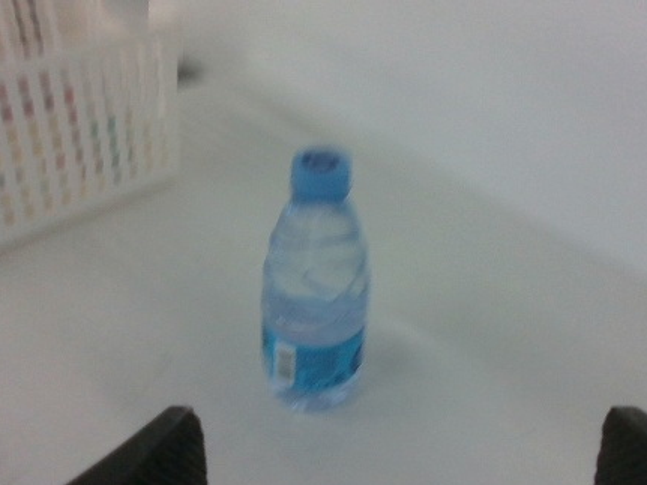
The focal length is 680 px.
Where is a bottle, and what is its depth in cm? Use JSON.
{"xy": [317, 286], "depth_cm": 36.7}
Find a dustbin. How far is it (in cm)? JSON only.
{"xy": [24, 135], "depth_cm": 49.4}
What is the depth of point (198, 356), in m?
0.471
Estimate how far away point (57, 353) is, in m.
0.462
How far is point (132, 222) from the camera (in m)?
0.597
